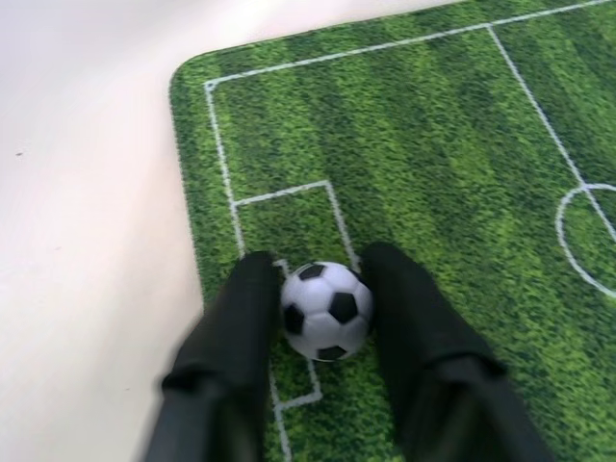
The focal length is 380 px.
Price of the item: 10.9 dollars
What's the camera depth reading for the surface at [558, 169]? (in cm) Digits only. 11.5
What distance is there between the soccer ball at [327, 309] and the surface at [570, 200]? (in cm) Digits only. 8.3
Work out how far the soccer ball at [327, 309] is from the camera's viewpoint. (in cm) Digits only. 8.0
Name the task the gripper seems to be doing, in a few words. picking up or placing a small ball
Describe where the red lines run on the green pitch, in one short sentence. The lines on the green pitch are white, not red.
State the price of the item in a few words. 10.9 dollars
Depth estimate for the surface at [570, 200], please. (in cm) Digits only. 11.1
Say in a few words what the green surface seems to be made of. fabric or rubber printed like grass
